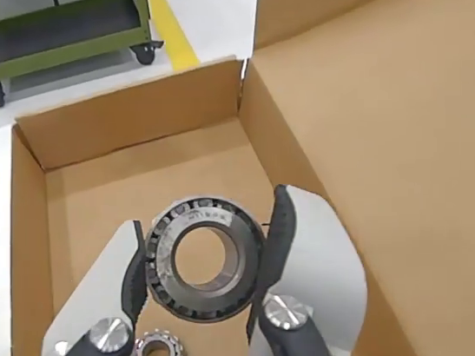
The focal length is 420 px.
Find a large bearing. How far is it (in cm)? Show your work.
Pixel: (210, 301)
Edge pixels: (191, 321), (212, 197)
Size in the image = √((212 - 191)² + (321 - 197)²) = 126 px
True size ≈ 3.8 cm
Depth = focal length × true size / size in the image = 420 × 3.8 / 126 = 12.7 cm
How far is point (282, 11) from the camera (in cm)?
33.3
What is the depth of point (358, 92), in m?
0.293
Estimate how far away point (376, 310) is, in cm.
23.0
